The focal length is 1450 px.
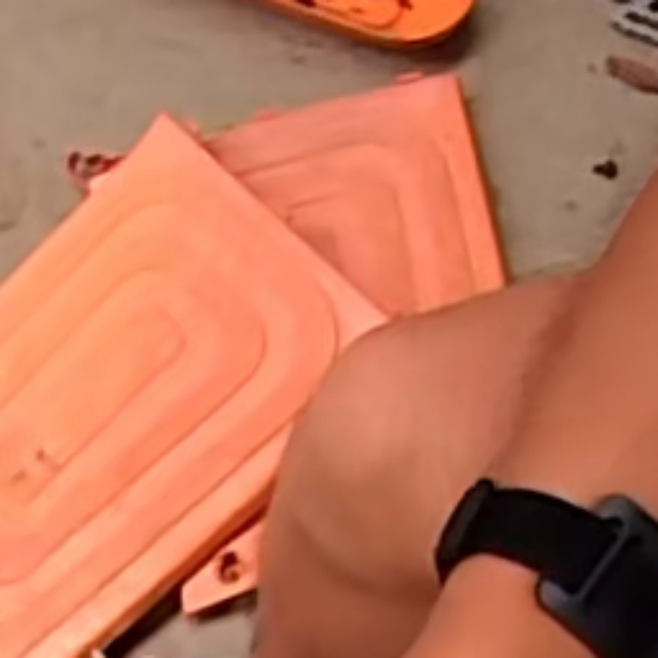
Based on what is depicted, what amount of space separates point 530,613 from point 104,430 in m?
0.59

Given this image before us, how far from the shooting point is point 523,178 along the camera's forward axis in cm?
102.1

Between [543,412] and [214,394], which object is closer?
[543,412]

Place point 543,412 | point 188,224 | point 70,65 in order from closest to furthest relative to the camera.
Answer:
point 543,412 → point 188,224 → point 70,65

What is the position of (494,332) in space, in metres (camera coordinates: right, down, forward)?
(0.052, 0.001, 0.457)

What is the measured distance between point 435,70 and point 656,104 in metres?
0.17

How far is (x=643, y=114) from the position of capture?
3.359ft

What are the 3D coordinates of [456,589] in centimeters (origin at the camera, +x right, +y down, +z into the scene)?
(3.2, 6.5, 37.4)

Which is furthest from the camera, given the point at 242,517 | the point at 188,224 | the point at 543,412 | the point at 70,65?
the point at 70,65

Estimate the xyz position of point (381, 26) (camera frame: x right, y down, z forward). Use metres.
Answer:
(0.040, -0.236, 1.120)

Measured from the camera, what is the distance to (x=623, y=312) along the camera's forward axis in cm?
40.5

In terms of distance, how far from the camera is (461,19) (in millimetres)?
1084

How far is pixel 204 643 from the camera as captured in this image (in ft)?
2.99

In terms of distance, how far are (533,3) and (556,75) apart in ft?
0.24

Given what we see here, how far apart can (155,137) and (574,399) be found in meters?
0.68

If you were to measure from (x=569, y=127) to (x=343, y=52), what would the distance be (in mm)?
187

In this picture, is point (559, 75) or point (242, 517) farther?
point (559, 75)

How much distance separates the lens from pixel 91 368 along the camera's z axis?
3.118 ft

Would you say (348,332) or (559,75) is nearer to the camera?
(348,332)

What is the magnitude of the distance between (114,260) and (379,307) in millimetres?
185

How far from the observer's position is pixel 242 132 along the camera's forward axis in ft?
3.40

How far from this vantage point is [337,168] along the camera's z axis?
1014 mm

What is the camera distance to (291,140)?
102.9 centimetres
